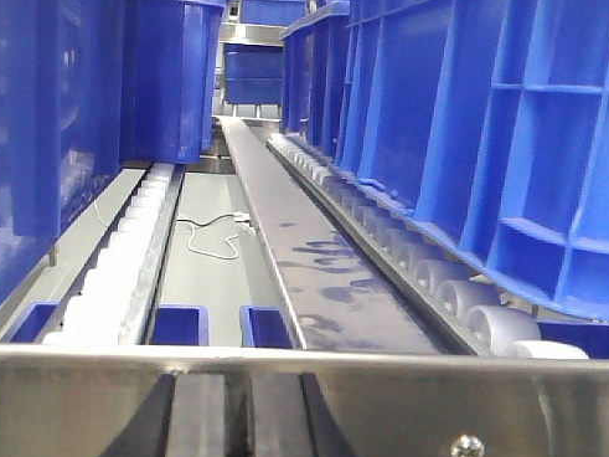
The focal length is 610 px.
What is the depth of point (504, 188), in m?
0.24
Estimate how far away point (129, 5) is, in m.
0.54
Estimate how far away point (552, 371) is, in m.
0.16
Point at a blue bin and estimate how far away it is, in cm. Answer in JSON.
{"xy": [171, 51], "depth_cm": 59.0}
